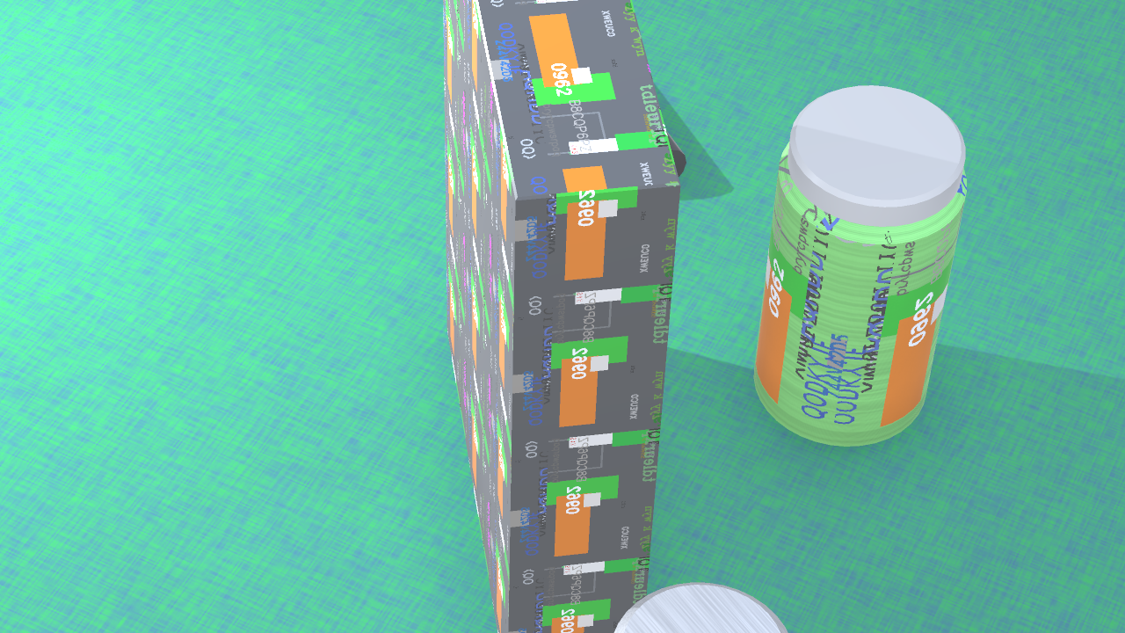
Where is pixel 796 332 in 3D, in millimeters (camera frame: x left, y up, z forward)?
(-99, -7, 1077)

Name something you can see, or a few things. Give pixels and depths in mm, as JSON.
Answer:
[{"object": "jar", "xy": [859, 264], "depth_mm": 1031}]

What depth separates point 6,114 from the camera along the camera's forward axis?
4.108 feet

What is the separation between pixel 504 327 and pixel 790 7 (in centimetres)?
47.2

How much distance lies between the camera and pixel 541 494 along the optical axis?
939 millimetres

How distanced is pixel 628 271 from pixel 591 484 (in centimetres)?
11.3

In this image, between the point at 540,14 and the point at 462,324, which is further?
the point at 462,324

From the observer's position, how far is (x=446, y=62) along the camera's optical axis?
40.47 inches

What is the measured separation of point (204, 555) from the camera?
1.074 m

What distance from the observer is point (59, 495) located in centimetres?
109.3

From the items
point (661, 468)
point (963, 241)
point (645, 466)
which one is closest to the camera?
point (645, 466)

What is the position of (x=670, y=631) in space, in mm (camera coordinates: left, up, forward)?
(-38, -112, 904)

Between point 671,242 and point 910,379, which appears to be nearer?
point 671,242

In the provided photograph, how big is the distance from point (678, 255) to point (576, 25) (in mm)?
329

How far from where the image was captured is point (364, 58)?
4.221 ft

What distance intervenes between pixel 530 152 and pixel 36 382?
38.1 cm

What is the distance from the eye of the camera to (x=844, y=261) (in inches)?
40.63

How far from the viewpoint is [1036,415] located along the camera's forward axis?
1.138 m
